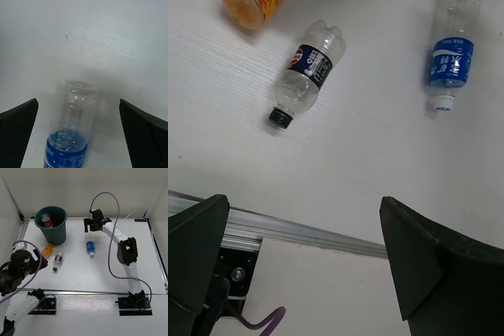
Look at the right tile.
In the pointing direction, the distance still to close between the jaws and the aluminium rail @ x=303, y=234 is 11.9 cm.
